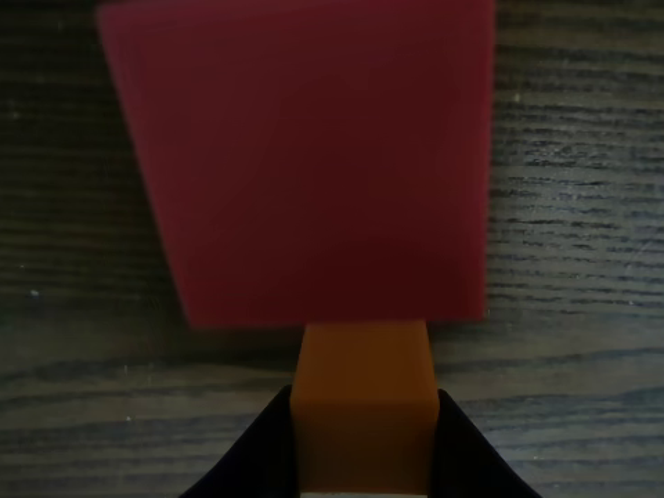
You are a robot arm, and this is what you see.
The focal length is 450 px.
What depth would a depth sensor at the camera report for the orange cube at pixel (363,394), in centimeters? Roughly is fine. 8
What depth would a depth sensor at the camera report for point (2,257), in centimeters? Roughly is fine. 10
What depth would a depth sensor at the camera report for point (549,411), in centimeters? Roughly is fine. 11
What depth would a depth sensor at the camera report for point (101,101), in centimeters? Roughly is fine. 9
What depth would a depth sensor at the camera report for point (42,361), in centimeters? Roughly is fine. 12
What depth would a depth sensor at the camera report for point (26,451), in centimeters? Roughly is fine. 13
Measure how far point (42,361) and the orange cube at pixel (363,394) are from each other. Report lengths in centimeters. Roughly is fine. 9
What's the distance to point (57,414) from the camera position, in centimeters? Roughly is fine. 13
